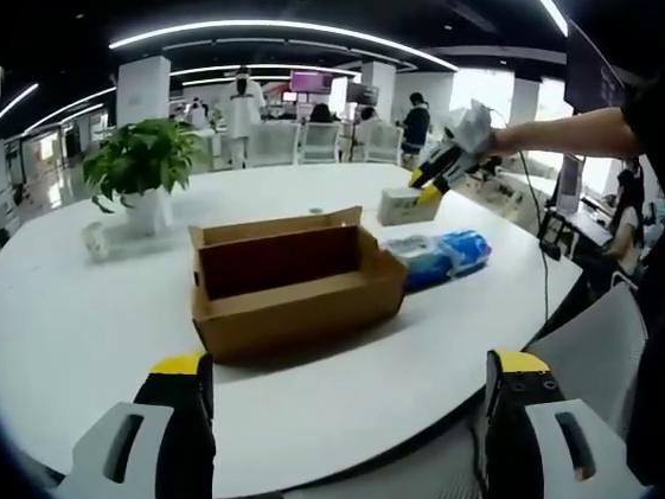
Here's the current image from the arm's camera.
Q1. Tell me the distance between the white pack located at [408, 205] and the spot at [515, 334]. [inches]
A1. 12.0 inches

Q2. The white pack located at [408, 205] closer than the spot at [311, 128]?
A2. yep

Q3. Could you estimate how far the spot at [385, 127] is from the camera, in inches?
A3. 112.2 inches

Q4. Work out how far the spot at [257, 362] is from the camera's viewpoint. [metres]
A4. 0.299 metres

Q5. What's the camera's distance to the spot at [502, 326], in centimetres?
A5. 35.8 centimetres

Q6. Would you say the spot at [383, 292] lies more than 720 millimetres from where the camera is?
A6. nope

